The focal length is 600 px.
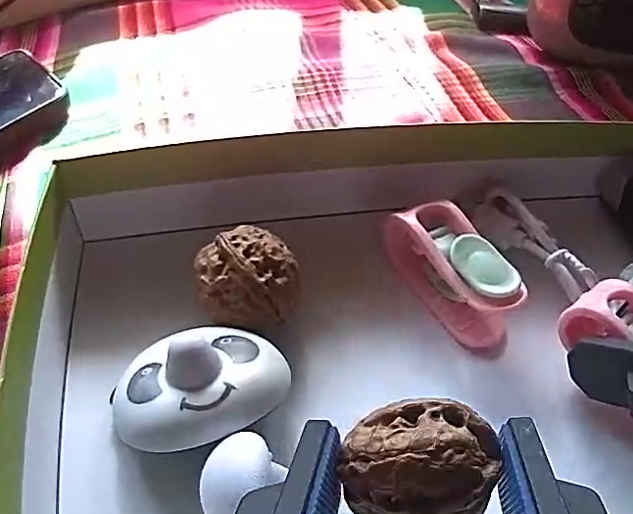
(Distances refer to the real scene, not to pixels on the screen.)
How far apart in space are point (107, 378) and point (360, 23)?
22.6 cm

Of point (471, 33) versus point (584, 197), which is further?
point (471, 33)

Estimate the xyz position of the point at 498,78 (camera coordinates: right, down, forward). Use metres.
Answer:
(0.083, -0.085, 0.266)

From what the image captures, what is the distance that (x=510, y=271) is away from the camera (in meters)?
0.157

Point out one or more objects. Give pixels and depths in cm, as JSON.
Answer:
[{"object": "white smiling round toy", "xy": [203, 389], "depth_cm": 13.2}, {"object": "shallow green-rimmed cardboard tray", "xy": [25, 305], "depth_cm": 14.0}, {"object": "dark brown wrinkled walnut", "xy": [421, 477], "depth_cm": 10.1}]

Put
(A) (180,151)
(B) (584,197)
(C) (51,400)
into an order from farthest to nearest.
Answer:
1. (B) (584,197)
2. (A) (180,151)
3. (C) (51,400)

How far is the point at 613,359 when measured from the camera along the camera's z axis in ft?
0.446

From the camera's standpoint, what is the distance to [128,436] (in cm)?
13.2

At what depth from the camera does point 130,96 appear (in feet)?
0.835

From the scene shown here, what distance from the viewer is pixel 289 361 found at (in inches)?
6.46

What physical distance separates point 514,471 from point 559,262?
0.301ft

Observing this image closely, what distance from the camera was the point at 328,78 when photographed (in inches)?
10.24

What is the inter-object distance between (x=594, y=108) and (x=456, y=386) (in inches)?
6.75

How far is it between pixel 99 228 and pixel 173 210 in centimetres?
2.6

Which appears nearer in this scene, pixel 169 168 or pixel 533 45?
pixel 169 168

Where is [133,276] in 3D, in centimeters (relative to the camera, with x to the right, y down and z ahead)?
(-5.7, 0.6, 18.3)

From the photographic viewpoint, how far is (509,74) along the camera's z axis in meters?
0.268

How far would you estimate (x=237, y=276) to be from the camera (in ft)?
0.508
